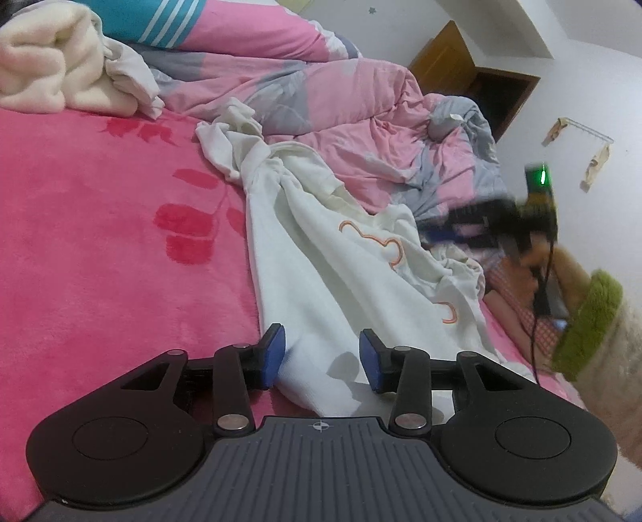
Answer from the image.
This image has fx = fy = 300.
The camera is separated from the pink fleece blanket at (100, 241) by 12 cm.
Pixel (497, 37) has a depth from the camera of 189 cm.
The extra depth of pixel (181, 148) over pixel (218, 272) is 13 cm.
